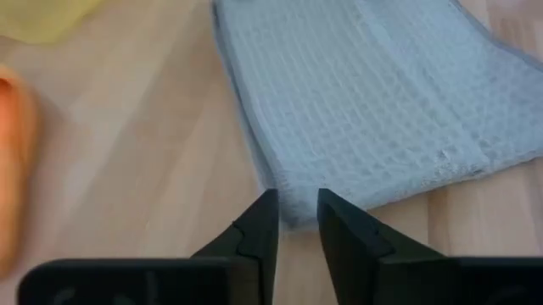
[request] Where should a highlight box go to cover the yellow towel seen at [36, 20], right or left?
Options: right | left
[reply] left
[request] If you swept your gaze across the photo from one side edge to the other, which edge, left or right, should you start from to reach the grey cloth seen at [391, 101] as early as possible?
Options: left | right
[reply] right
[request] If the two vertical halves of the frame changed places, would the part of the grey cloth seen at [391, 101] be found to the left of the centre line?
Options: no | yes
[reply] yes
